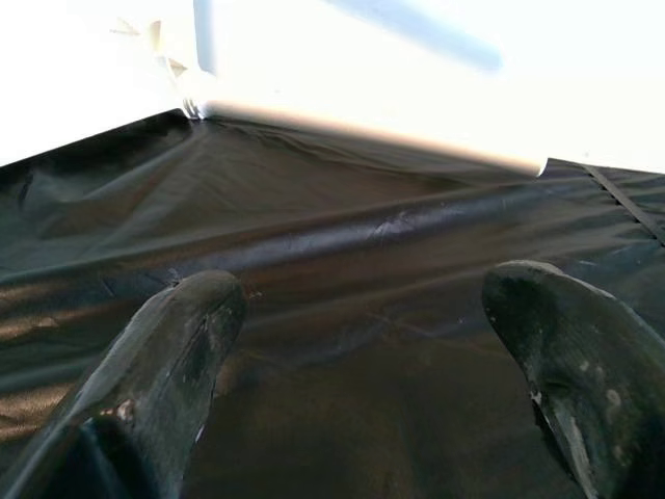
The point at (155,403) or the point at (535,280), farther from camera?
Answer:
the point at (535,280)
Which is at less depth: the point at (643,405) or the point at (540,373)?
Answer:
the point at (643,405)
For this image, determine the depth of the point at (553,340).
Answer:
7.4 centimetres
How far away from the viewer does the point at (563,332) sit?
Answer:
7.1 centimetres
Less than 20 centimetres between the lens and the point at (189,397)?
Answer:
yes
